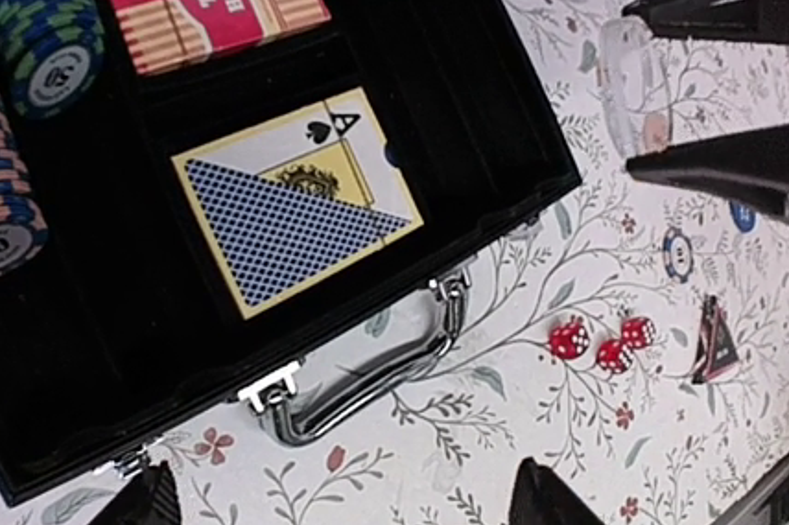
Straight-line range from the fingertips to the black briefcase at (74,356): 13.8 centimeters.
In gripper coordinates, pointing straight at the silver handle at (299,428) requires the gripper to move down.
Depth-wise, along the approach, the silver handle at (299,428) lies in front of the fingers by 11.2 centimeters.
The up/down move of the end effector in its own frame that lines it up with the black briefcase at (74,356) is 5.1 centimeters down.
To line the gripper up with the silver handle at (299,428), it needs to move 1.9 centimeters to the left.
